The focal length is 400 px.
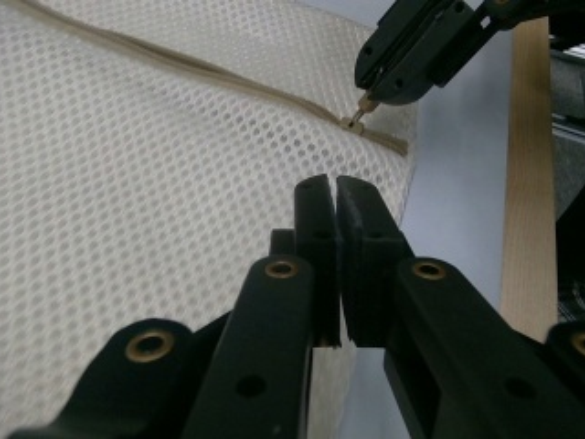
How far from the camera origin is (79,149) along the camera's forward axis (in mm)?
134

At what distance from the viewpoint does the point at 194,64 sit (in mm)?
155

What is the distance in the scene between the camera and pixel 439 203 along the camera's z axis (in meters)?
0.149

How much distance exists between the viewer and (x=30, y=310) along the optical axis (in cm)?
10.8

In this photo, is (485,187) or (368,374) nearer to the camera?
(368,374)

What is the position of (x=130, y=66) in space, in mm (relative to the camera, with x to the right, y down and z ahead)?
(-62, -58, 152)

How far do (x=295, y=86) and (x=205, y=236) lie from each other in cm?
7.6

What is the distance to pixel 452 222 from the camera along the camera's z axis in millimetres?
146

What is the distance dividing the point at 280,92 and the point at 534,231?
121 mm

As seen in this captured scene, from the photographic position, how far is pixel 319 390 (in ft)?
0.339

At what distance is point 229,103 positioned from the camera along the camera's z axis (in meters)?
0.148

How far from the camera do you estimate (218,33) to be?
0.567 ft

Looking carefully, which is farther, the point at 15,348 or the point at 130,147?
the point at 130,147

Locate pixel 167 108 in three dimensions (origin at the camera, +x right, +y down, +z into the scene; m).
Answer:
(-0.045, -0.040, 0.144)

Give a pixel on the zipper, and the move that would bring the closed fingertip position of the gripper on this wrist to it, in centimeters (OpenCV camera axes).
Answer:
(192, 64), offset (-5.3, -6.7, 4.3)

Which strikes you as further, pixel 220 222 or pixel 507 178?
pixel 507 178

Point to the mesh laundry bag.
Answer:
(101, 211)

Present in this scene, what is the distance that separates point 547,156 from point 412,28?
0.375ft

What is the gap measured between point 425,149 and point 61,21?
155mm
